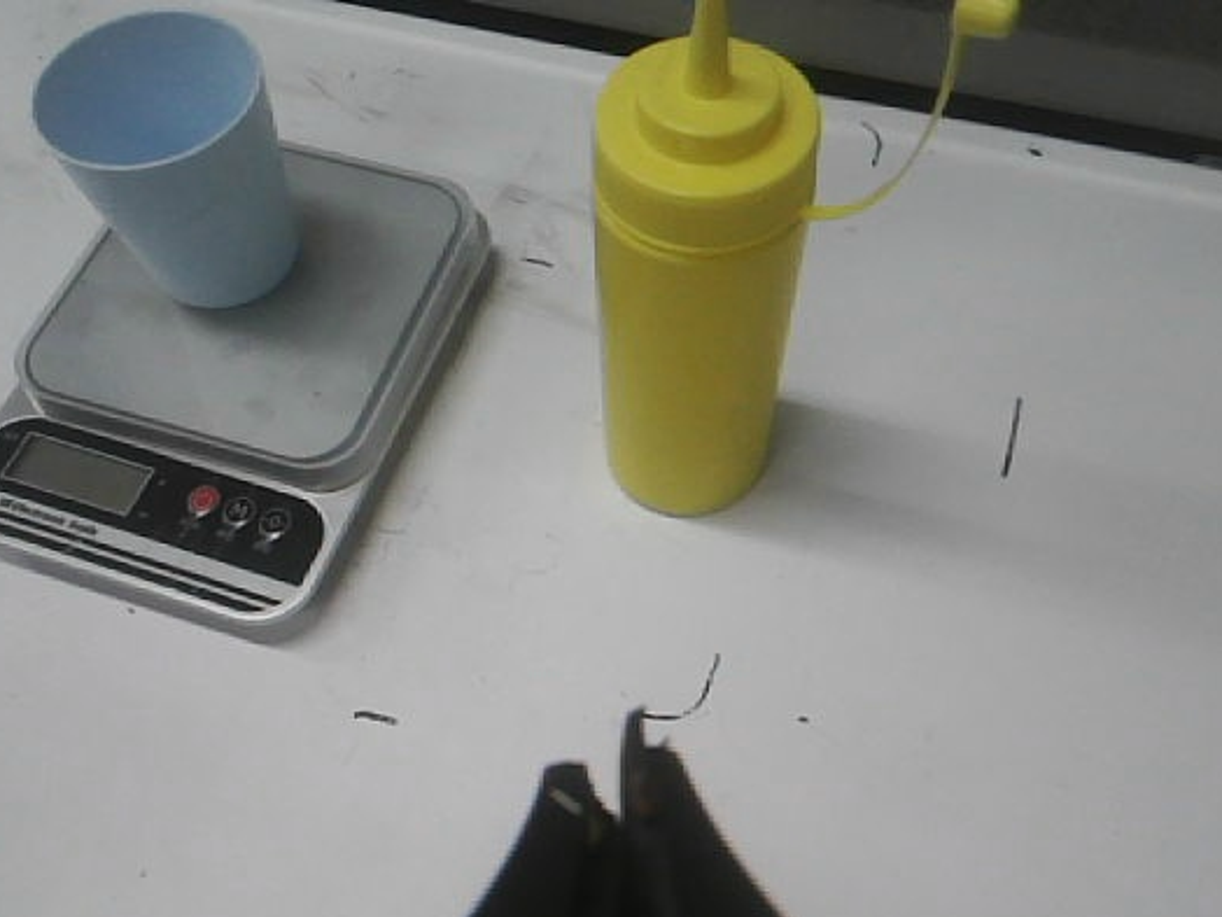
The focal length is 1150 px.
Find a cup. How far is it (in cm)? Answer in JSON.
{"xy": [152, 106], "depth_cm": 41.3}
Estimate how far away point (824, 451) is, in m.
0.446
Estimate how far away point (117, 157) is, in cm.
40.7
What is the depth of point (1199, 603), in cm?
41.1
